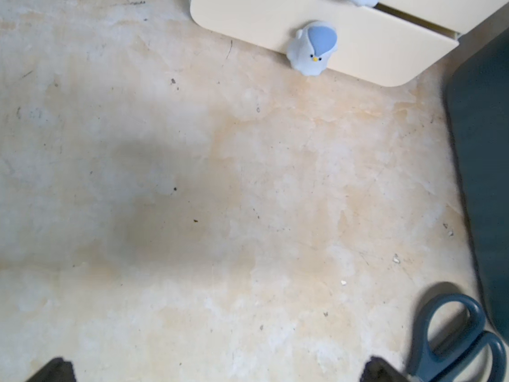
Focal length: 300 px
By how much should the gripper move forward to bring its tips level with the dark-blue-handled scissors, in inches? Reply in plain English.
That'd be 2.9 inches.
